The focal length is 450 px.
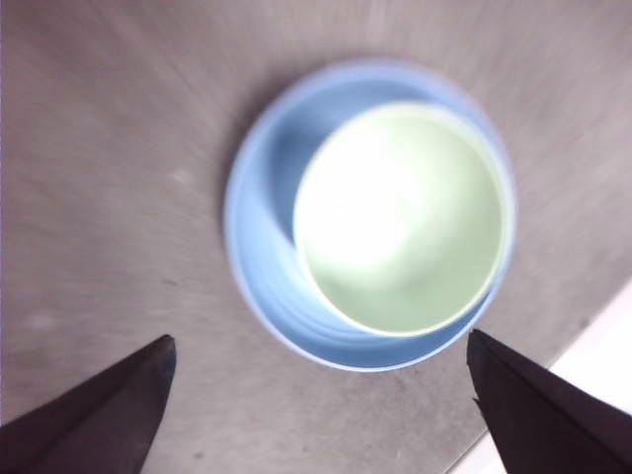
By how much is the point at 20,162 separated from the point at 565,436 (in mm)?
309

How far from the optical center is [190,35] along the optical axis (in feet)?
0.94

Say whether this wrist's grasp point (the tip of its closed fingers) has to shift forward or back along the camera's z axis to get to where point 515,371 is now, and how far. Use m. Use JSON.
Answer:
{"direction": "back", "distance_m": 0.028}

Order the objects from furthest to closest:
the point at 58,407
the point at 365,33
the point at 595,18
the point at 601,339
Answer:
the point at 601,339, the point at 595,18, the point at 365,33, the point at 58,407

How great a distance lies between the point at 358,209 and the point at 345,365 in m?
0.11

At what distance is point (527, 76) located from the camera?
13.42 inches

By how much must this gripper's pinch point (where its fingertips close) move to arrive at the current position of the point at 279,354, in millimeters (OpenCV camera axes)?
(-32, 54, 197)

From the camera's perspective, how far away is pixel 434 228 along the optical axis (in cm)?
32.5

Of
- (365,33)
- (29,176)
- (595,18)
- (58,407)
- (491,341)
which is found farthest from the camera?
(595,18)

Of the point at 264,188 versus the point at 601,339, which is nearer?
the point at 264,188

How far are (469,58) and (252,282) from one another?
225mm

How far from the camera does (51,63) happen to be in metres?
0.27

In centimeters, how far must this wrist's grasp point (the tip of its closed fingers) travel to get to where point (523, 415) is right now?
5.1

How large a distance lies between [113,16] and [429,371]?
0.33m

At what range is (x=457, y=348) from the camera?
0.35 metres

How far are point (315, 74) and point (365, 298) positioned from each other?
15.7 cm

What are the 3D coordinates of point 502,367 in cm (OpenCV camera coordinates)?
(3.9, 2.9, 9.9)

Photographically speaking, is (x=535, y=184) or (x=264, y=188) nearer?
(x=264, y=188)

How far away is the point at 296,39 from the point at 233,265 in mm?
157

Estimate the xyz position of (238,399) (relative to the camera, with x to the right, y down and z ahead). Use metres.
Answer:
(-0.060, 0.114, 0.316)

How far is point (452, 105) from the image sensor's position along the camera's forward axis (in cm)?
31.6

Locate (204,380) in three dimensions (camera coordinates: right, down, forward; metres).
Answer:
(-0.082, 0.099, 0.310)

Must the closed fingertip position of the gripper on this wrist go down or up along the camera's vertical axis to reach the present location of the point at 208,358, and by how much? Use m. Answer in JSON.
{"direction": "down", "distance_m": 0.054}

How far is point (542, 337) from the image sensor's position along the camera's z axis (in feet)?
1.21

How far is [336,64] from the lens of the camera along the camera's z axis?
30.9 centimetres

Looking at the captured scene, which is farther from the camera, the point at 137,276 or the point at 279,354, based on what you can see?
the point at 279,354

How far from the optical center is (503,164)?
345 mm
